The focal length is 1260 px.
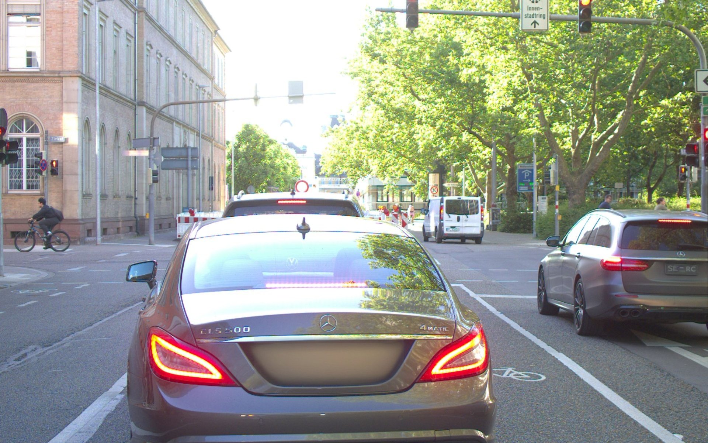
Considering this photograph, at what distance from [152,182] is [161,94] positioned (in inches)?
194

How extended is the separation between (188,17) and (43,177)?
78.0ft

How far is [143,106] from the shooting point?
5581 cm

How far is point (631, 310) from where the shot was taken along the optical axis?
13634 millimetres

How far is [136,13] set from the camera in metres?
54.1

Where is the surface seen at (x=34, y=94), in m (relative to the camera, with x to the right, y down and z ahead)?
(-11.15, -4.27, 44.36)

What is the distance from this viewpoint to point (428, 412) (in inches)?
223

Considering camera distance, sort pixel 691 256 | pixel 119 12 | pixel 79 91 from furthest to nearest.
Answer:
1. pixel 119 12
2. pixel 79 91
3. pixel 691 256

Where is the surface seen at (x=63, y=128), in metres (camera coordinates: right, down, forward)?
(-10.12, -3.09, 44.36)

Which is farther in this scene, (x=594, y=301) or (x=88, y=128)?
(x=88, y=128)

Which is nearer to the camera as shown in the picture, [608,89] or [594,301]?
[594,301]

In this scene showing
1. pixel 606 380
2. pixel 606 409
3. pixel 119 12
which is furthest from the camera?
pixel 119 12

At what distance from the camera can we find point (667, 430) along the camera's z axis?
8.63 metres

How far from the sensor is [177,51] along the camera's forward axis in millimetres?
64230

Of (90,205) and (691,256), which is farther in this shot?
(90,205)

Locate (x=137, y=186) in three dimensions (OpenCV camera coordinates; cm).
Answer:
(-916, -130, 5403)

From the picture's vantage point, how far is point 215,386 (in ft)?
18.7

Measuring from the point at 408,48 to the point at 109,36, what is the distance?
1119 inches

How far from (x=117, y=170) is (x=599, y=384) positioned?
40.9 m

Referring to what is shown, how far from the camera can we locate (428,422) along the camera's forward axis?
18.9ft

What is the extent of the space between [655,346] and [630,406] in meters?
4.40

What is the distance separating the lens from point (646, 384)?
10.8 m

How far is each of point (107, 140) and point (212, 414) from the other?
39858mm
